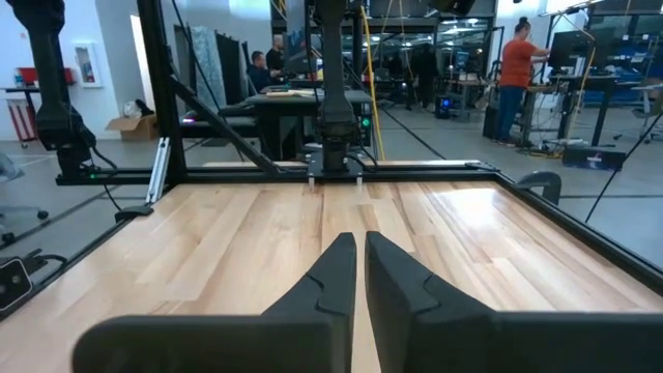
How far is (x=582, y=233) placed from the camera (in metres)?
0.498

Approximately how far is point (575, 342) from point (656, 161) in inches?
220.07

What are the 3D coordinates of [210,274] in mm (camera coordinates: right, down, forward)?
(-151, 108, 427)

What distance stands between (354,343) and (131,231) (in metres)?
0.426

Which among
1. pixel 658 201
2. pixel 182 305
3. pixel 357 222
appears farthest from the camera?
pixel 658 201

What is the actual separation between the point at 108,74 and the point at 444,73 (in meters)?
5.390

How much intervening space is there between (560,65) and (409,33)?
254.2 centimetres

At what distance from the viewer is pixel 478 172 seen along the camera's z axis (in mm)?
779

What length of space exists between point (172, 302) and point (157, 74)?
511 mm

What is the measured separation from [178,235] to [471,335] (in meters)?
0.553

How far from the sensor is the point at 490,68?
5661mm

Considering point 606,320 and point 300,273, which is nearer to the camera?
point 606,320

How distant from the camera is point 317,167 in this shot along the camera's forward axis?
793mm

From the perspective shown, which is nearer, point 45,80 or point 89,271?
point 89,271

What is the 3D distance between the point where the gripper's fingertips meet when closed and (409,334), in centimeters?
4.9

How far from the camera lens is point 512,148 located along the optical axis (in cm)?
474.2

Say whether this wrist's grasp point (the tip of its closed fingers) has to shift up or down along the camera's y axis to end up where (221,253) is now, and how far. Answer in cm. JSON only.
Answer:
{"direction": "down", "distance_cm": 7.3}

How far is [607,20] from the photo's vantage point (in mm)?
4512

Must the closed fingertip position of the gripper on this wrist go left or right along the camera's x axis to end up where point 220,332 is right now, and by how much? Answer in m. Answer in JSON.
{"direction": "left", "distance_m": 0.022}

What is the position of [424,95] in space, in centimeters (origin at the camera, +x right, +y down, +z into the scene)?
(178.3, -175.4, 625.5)

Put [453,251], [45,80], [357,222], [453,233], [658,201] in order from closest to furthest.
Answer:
[453,251] → [453,233] → [357,222] → [45,80] → [658,201]

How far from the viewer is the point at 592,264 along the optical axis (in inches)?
17.31

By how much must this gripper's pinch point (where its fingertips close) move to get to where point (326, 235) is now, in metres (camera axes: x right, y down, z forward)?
(-0.014, 0.054, 0.416)

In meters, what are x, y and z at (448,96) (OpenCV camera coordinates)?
(2.204, -1.714, 6.175)

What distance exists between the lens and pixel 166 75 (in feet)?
2.260

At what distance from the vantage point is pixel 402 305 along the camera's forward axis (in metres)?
0.065

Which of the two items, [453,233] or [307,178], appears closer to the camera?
[453,233]
